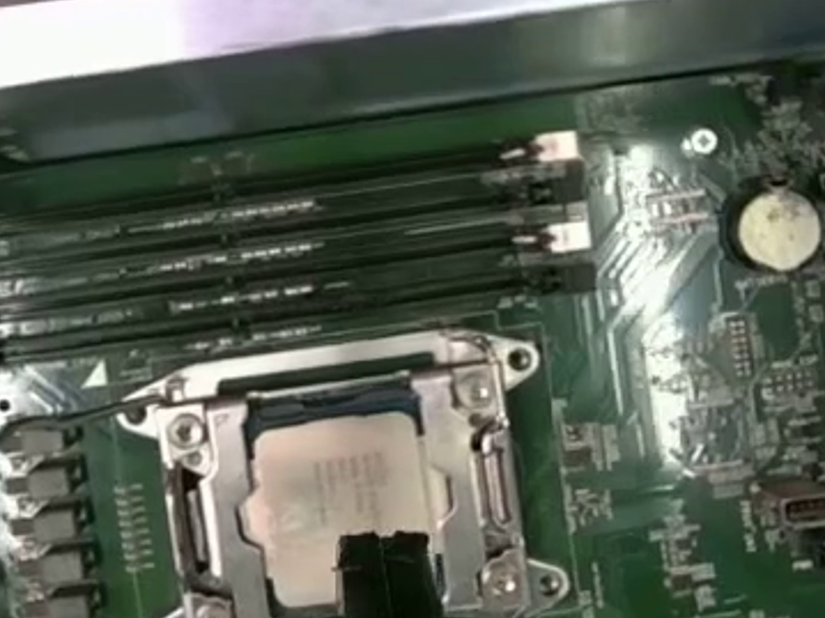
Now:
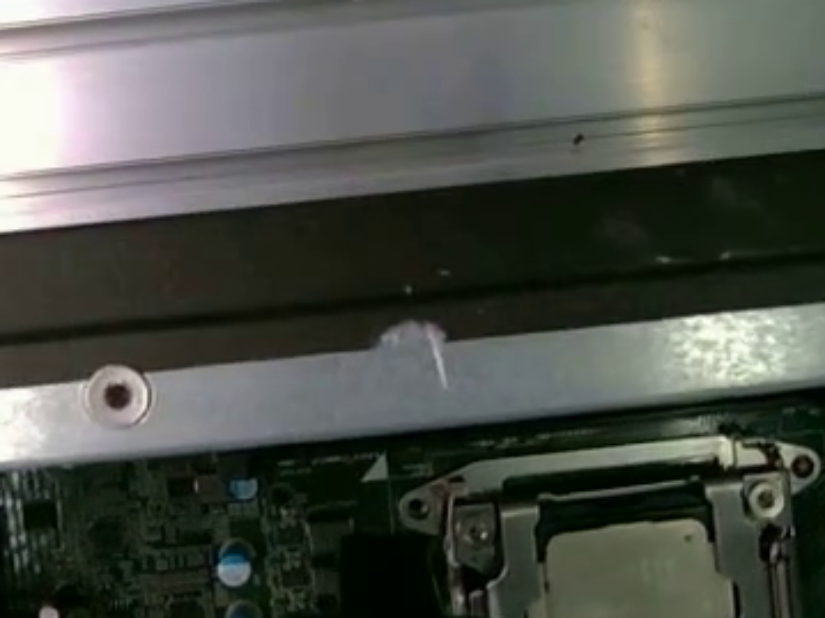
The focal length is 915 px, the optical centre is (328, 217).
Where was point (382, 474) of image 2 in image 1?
[102, 380]
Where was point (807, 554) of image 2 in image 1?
[525, 446]
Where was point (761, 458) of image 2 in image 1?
[475, 352]
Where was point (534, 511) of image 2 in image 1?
[242, 409]
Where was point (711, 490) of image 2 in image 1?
[419, 383]
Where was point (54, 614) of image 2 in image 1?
out of view
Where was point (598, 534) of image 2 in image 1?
[306, 429]
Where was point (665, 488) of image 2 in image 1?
[373, 382]
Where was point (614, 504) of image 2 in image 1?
[324, 400]
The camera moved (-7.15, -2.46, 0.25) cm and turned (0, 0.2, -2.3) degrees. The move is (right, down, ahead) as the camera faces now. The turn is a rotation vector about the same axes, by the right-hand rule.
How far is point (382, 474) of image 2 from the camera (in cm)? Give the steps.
Match in image 1: (102, 380)
Lens distortion: small
Without the rotation = (102, 380) rotated by (0, -0.2, 2.3) degrees = (92, 371)
Disparity in x = 92 - 382 = -290 px
Pixels from centre = 92 - 328 = -236 px
Depth = (focal length × move right - pixels from centre × move ahead) / disparity = (915 × (-7.15) - (-236) × 0.25) / (-290) = (-6542.25 - (-59)) / (-290) = -6483.25 / (-290) = 22.4 cm
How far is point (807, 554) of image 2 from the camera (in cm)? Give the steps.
Match in image 1: (525, 446)
Lens distortion: small
Without the rotation = (525, 446) rotated by (0, -0.2, 2.3) degrees = (512, 453)
Disparity in x = 512 - 807 = -295 px
Pixels from centre = 512 - 328 = 184 px
Depth = (focal length × move right - pixels from centre × move ahead) / disparity = (915 × (-7.15) - 184 × 0.25) / (-295) = (-6542.25 - 46) / (-295) = -6588.25 / (-295) = 22.3 cm
